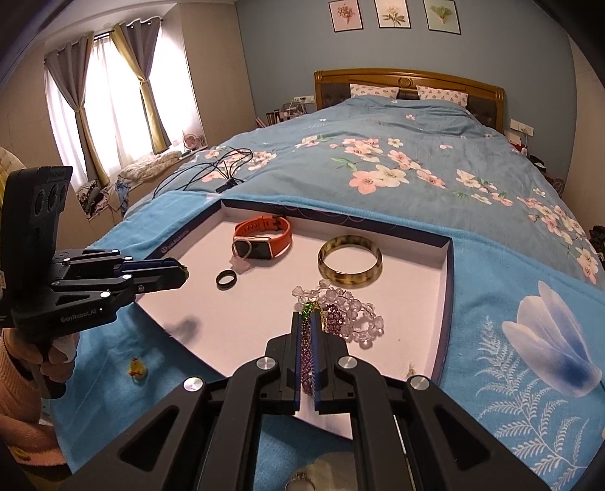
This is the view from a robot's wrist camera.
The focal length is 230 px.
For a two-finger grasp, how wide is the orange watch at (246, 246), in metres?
0.062 metres
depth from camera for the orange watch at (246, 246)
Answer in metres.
0.235 metres
